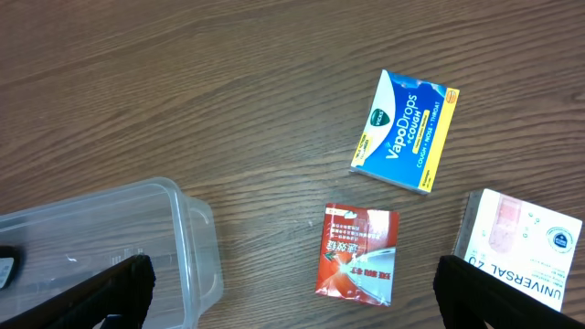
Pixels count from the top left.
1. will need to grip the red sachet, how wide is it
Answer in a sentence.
My estimate is 68mm.
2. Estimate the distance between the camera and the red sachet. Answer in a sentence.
I'd estimate 280mm.
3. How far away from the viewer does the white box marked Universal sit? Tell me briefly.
254mm from the camera.
